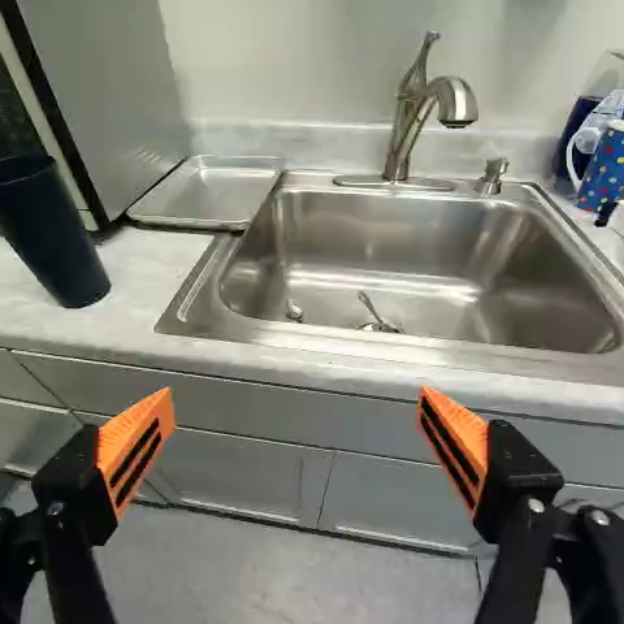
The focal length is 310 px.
After the wrist spins the camera 360 degrees about its viewing axis, where does the metal tray @ (212, 191) appear, right or left?
Answer: left
Which side of the frame should the arm head for if it wants to touch the dark cup: right or left?
Answer: left
Which way should the gripper drift, right or left, to bump into the dark cup?
Answer: left
